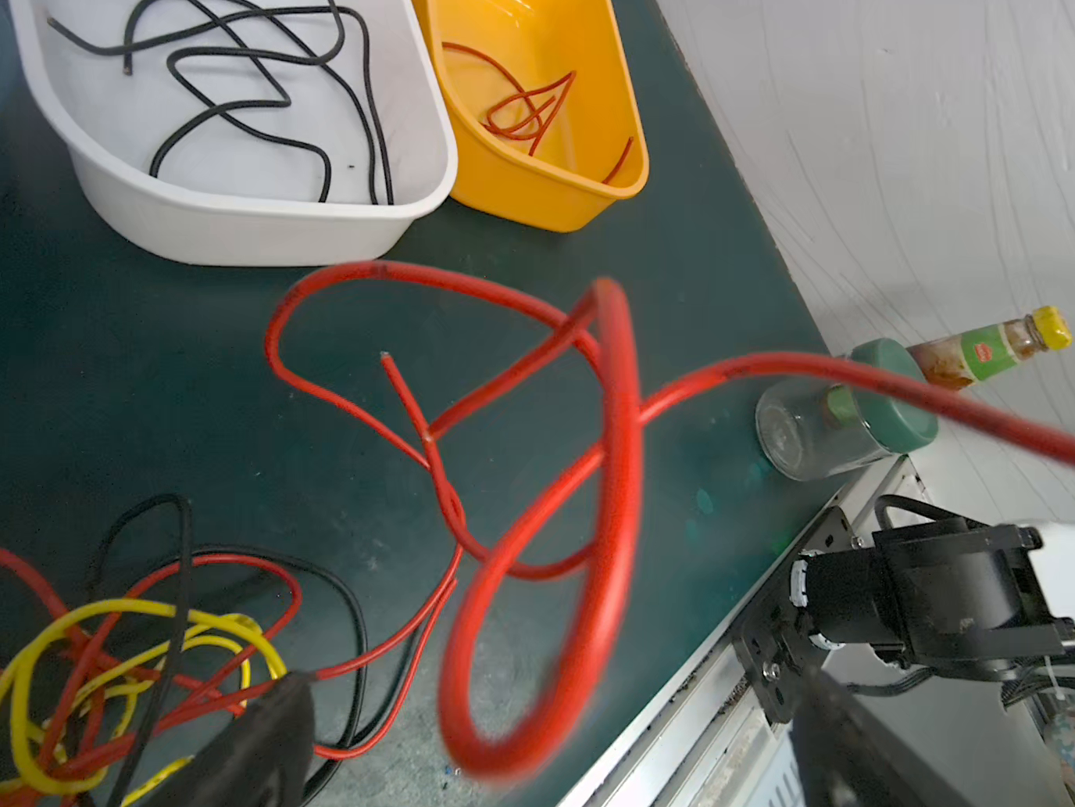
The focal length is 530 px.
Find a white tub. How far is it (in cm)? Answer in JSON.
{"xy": [248, 227], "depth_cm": 21.7}
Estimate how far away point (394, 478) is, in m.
0.268
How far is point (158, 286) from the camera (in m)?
0.235
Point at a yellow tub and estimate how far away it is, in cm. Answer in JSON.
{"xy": [541, 194], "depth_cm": 33.4}
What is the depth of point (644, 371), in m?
0.405
